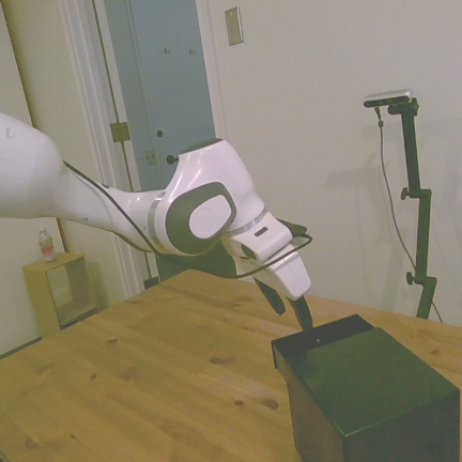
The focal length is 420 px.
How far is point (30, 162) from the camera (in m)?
0.42
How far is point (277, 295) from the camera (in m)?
0.76
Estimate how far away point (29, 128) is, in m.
0.43
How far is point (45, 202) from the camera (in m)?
0.45
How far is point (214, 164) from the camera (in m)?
0.58
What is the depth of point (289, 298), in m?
0.66
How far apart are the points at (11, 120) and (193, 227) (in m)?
0.23
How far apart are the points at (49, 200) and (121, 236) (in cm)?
18.3
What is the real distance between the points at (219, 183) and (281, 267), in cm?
14.8
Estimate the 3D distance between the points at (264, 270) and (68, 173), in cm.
31.0
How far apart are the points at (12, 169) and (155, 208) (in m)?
0.19
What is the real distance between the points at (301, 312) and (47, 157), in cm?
43.2
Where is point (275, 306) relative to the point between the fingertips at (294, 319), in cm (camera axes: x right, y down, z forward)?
-3.3, -1.8, 2.5
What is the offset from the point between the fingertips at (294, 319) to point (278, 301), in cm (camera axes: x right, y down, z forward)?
-2.7, -2.7, 2.6
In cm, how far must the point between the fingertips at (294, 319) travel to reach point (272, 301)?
5.2
